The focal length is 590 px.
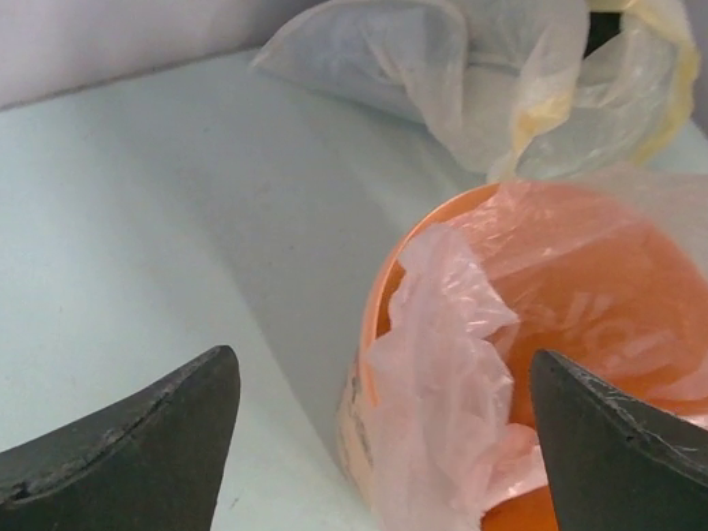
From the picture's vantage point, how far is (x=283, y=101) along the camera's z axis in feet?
2.19

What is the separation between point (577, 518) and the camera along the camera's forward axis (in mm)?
108

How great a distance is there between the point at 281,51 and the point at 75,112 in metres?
0.22

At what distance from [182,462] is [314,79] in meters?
0.58

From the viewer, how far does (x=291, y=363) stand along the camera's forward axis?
1.787ft

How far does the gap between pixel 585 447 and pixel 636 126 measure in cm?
65.6

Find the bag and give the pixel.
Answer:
(446, 358)

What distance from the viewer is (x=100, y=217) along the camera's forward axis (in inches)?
22.57

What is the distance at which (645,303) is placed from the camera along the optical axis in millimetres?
377

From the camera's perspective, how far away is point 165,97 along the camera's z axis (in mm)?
642

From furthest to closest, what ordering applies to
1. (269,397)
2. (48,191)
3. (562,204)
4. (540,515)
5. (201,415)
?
(48,191) → (269,397) → (562,204) → (540,515) → (201,415)

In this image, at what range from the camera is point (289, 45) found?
2.048ft

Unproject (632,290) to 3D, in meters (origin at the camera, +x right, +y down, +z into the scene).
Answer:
(0.186, 0.016, 0.381)

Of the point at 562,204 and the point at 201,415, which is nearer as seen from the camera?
the point at 201,415

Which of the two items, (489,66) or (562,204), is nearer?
(562,204)

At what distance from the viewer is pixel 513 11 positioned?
1.752 feet

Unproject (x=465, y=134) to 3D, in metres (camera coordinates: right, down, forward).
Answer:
(0.116, -0.134, 0.604)

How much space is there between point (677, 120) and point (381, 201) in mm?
364

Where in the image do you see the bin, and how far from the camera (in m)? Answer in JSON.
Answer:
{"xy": [609, 305], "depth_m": 0.387}
